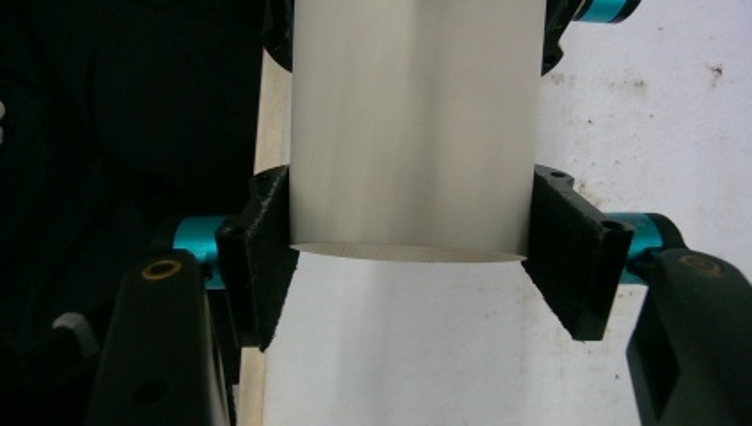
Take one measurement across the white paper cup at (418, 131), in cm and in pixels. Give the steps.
Physical size ~ 4.8 cm
Endpoints: (291, 131), (534, 131)
Apparent size = 534 - 291 = 243 px
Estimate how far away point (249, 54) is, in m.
0.358
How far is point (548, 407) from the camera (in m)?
0.216
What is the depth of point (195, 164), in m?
0.356
